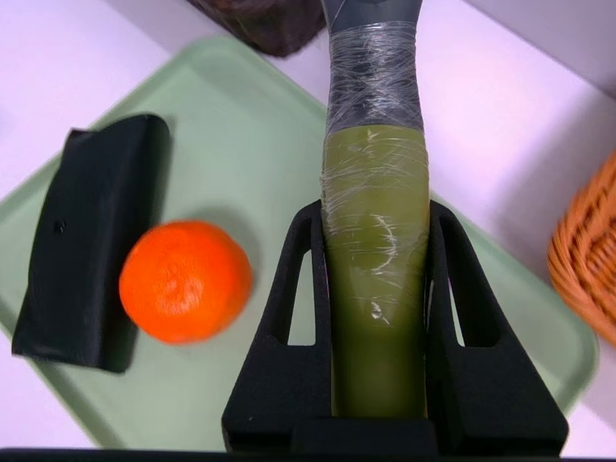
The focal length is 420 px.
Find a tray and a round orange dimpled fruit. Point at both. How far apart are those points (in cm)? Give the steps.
Tray: pixel (245, 119), depth ≈ 33.1 cm
Round orange dimpled fruit: pixel (185, 280), depth ≈ 22.0 cm
Difference in the image plane ≈ 11.6 cm
Depth difference = 33.1 - 22.0 = 11.1 cm
Distance = √(difference in the image plane² + depth difference²) = √(11.6² + 11.1²) = 16.1 cm
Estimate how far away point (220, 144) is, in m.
0.325
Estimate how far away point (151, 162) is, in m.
0.289
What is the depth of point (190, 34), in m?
0.362
